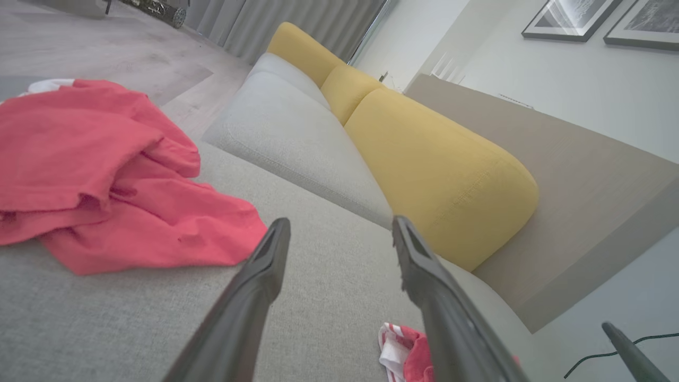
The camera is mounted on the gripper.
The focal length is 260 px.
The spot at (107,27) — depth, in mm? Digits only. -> 1510
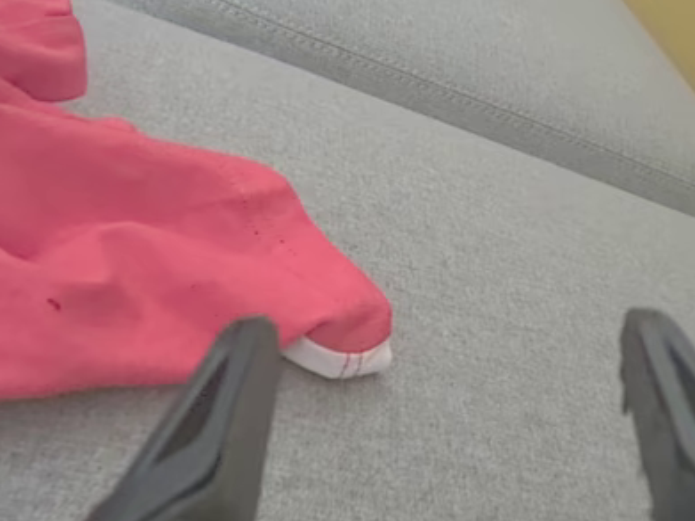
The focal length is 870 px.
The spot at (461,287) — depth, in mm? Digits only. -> 313
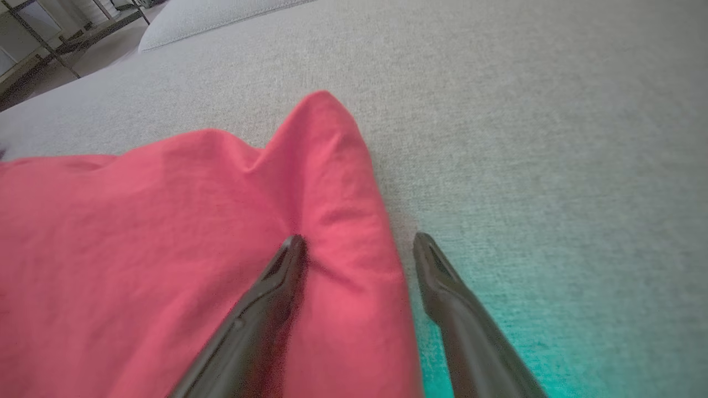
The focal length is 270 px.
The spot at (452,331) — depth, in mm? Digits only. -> 72
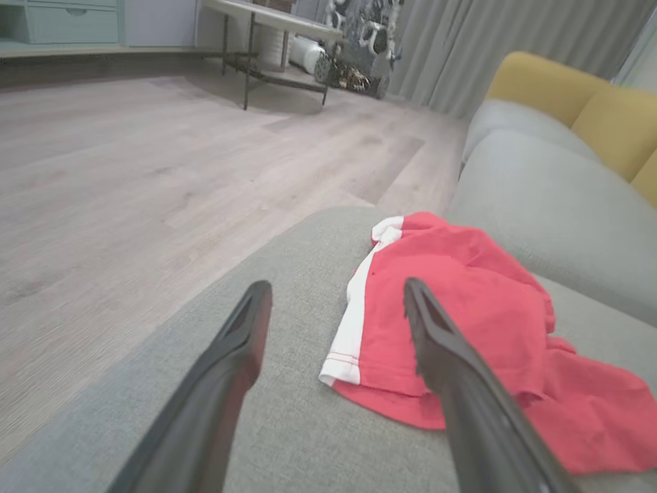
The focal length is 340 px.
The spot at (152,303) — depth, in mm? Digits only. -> 700
